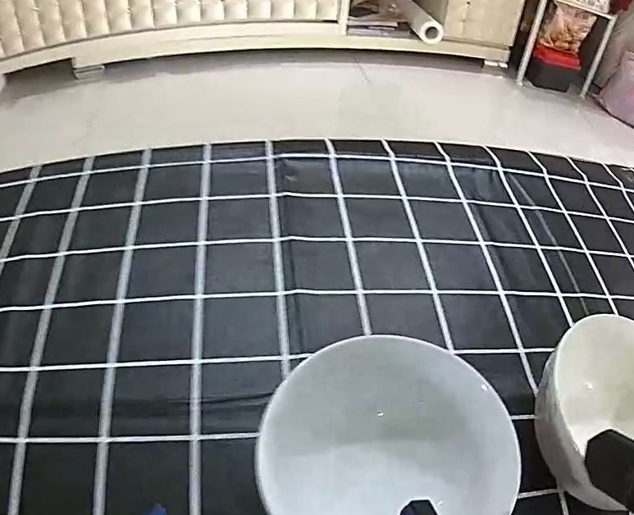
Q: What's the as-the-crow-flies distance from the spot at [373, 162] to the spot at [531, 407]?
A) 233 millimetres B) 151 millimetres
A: A)
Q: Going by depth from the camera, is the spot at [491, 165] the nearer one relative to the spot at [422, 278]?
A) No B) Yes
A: A)
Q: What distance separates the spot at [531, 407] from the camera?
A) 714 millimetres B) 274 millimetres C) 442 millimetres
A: B)
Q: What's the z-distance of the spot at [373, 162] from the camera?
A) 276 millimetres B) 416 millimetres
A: B)
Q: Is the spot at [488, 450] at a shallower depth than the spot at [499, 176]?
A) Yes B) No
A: A)
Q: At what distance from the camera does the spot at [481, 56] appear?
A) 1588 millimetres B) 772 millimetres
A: A)
